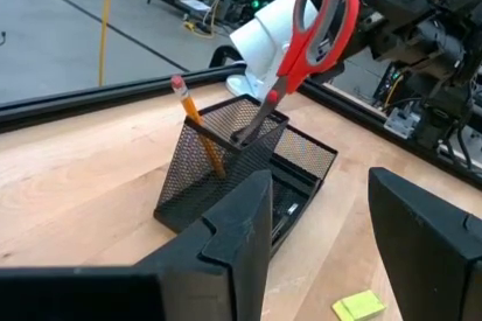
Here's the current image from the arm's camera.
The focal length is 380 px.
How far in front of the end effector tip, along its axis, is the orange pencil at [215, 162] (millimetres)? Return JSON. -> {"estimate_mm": 169}
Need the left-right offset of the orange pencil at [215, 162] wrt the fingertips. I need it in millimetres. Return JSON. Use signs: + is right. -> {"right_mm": -63}
